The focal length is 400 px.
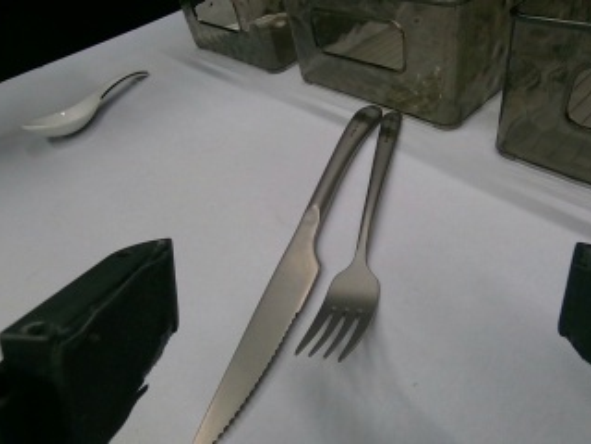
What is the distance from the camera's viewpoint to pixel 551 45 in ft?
0.541

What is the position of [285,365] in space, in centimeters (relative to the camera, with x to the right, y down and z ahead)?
(-0.4, 5.8, 16.4)

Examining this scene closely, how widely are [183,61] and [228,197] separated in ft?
0.817

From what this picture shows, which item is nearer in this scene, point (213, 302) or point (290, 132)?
point (213, 302)

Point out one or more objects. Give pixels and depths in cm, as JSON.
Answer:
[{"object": "knife", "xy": [272, 315], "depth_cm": 18.1}]

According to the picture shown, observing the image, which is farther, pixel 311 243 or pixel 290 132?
pixel 290 132

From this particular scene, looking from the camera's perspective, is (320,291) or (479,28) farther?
(479,28)

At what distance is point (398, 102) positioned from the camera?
0.265 meters

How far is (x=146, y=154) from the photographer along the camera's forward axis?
31.3 centimetres

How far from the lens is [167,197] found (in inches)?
10.49

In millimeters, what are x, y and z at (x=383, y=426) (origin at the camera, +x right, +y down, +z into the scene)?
(31, 72, 138)

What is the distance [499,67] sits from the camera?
0.805 feet

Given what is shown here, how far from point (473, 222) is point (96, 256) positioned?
0.209 meters

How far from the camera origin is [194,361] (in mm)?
175

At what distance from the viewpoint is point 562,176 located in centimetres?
19.7

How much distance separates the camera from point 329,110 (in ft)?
0.969

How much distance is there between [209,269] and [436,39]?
175mm

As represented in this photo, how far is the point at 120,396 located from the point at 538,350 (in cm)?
14.1
